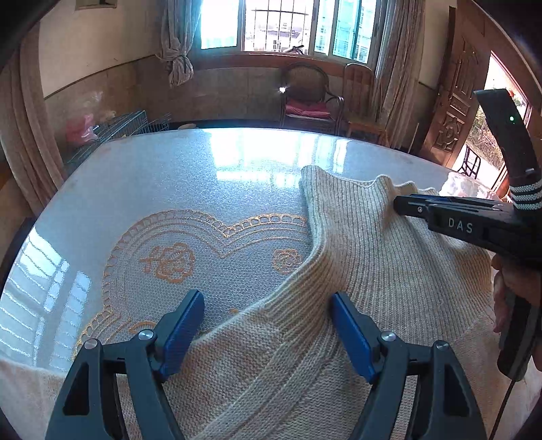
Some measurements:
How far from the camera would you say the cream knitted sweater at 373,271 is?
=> 5.7 inches
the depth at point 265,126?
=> 78.3 inches
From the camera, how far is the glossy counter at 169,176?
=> 9.1 inches
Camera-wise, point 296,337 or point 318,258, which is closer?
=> point 296,337
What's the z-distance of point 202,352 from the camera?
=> 4.0 inches
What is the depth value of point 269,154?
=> 10.3 inches
